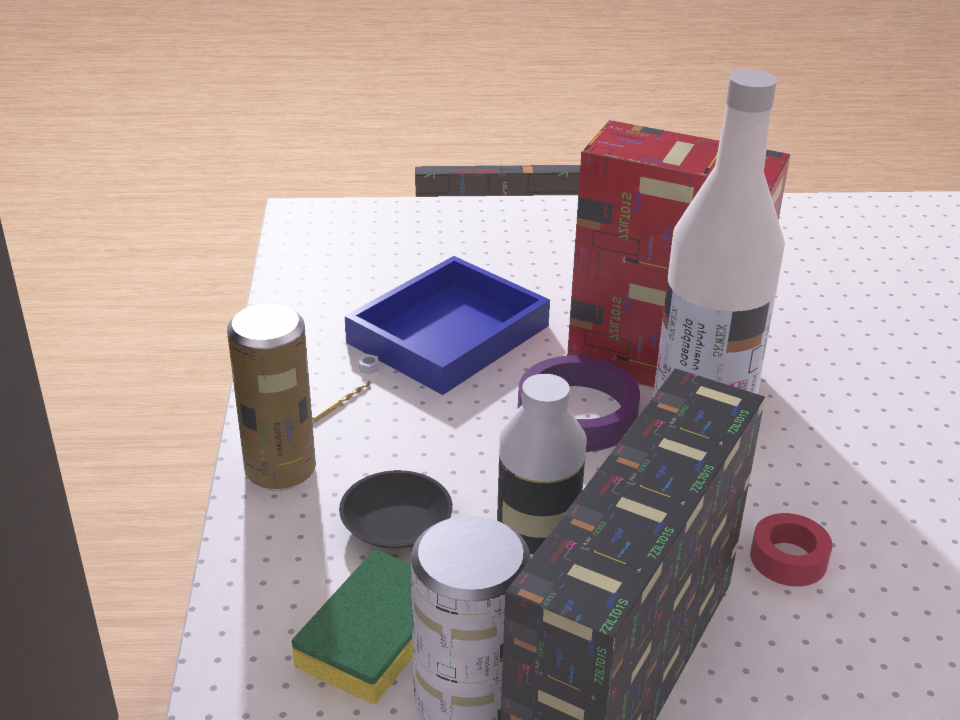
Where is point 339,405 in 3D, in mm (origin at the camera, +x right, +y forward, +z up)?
(-113, 971, -37)

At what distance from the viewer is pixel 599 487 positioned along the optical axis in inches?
25.74

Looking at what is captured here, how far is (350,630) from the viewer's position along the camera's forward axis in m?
0.745

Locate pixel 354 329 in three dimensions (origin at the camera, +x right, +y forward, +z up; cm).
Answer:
(-10.7, 103.1, 2.6)

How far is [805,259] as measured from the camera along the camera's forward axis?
3.873ft

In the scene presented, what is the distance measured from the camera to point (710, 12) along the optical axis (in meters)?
4.288

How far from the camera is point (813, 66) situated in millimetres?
3875

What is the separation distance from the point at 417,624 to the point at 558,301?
0.490 metres

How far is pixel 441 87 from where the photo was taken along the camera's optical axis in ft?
12.084

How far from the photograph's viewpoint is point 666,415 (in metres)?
0.708

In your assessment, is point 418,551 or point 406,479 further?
point 406,479

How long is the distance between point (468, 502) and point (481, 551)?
21.6cm

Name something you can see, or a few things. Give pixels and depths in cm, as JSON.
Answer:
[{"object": "bottle", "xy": [726, 253], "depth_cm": 79.9}, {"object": "box", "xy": [634, 562], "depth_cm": 60.7}]

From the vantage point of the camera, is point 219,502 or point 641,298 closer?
point 219,502

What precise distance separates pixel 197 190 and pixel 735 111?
250.8cm

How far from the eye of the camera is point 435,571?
65.2 cm

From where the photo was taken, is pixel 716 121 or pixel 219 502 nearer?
pixel 219 502

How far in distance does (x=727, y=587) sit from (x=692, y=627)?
0.080 m
